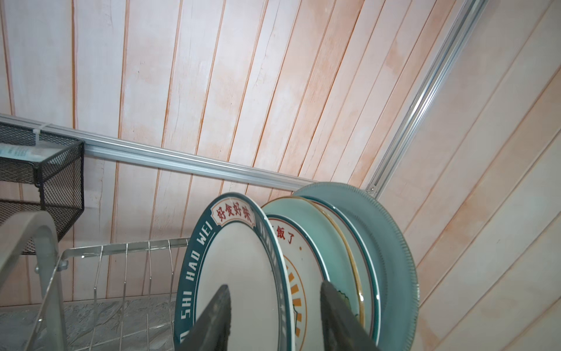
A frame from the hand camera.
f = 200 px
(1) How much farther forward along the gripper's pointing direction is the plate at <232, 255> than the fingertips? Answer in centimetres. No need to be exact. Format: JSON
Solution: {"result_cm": 9}
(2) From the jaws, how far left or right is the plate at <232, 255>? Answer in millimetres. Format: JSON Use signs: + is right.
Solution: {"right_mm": -43}
